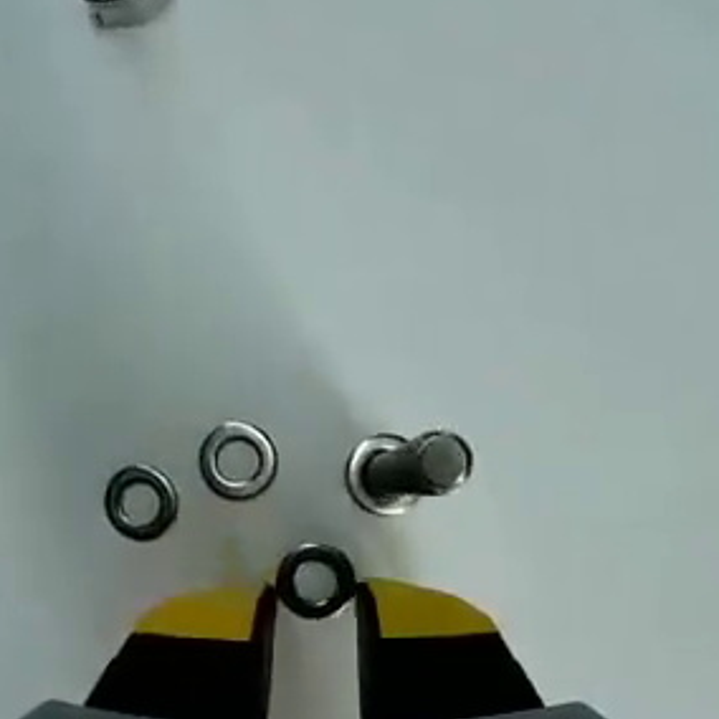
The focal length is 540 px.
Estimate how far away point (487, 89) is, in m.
0.17
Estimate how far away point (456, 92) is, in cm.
16.6
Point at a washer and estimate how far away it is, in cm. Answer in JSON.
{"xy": [236, 431], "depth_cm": 13.6}
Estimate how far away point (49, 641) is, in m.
0.12
